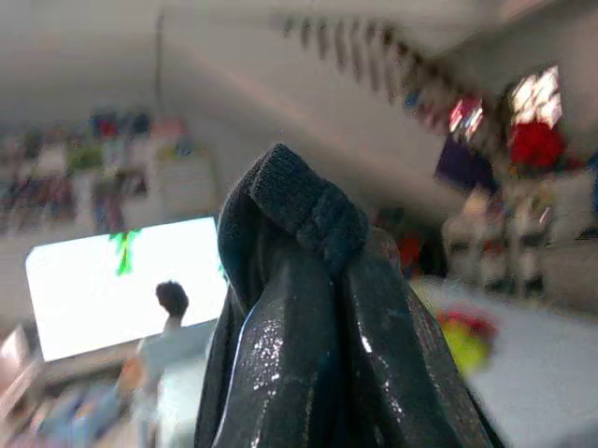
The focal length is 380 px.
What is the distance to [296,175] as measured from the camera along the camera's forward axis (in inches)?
3.32

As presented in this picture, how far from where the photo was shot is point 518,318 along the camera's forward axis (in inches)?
35.95

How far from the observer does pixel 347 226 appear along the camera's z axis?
0.264 ft

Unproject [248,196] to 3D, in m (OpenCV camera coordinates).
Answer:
(-0.013, -0.006, 0.090)

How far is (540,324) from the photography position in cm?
87.4

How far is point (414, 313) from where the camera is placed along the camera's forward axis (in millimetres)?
67

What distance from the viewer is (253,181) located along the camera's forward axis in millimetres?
87

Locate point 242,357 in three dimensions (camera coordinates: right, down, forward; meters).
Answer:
(-0.010, 0.023, 0.063)

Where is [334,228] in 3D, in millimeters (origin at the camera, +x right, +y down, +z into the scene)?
(7, 1, 80)

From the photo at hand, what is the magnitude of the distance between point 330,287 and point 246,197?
0.104 ft

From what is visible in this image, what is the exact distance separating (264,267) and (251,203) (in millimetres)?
16

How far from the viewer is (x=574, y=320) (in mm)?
874

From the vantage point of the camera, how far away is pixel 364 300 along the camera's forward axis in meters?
0.07

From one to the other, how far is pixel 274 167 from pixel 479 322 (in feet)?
3.10

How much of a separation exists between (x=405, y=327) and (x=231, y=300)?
0.06 meters

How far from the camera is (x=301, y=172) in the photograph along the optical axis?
8.5 cm
